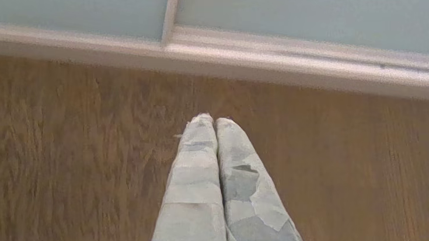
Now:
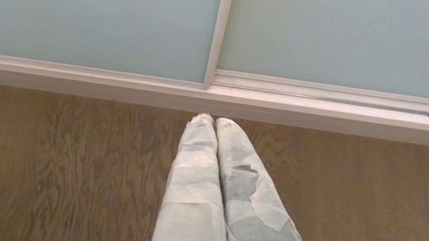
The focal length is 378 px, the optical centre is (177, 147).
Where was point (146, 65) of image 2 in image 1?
[100, 24]
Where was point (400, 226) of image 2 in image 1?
[352, 173]
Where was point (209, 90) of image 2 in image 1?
[167, 47]
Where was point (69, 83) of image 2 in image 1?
[19, 45]
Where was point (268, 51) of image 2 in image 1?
[225, 8]
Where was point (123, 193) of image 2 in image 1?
[86, 158]
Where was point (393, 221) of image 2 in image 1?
[345, 169]
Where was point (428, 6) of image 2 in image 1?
out of view
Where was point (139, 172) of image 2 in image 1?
[100, 135]
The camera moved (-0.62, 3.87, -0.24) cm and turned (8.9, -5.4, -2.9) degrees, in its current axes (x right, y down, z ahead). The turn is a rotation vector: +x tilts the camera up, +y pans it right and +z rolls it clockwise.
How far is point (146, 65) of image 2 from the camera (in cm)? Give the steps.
In image 1: (100, 24)
Lens distortion: small
Corrected for the turn = (100, 24) rotated by (-8.9, 5.4, 2.9) degrees = (143, 85)
Disparity in y = 85 - 65 = 20 px
Pixels from centre = 85 - 147 = -62 px
Depth = (focal length * move down - pixels from centre * move ahead) / disparity = (378 * 3.87 - (-62) * (-0.24)) / 20 = (1462.86 - 14.88) / 20 = 1447.98 / 20 = 72.4 cm
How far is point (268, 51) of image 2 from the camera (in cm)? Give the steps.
In image 1: (225, 8)
Lens distortion: small
Corrected for the turn = (225, 8) rotated by (-8.9, 5.4, 2.9) degrees = (264, 73)
Disparity in y = 73 - 51 = 22 px
Pixels from centre = 73 - 147 = -74 px
Depth = (focal length * move down - pixels from centre * move ahead) / disparity = (378 * 3.87 - (-74) * (-0.24)) / 22 = (1462.86 - 17.76) / 22 = 1445.1 / 22 = 65.7 cm
